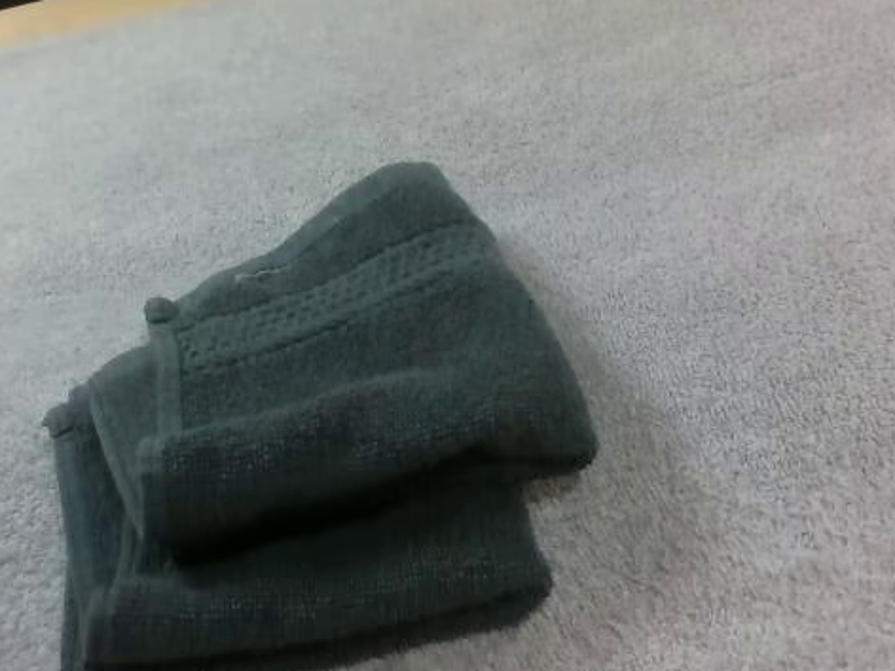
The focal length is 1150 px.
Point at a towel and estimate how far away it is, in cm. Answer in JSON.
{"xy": [291, 474], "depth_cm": 33.9}
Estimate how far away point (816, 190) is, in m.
0.472
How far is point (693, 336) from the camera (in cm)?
43.2
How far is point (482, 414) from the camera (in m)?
0.359
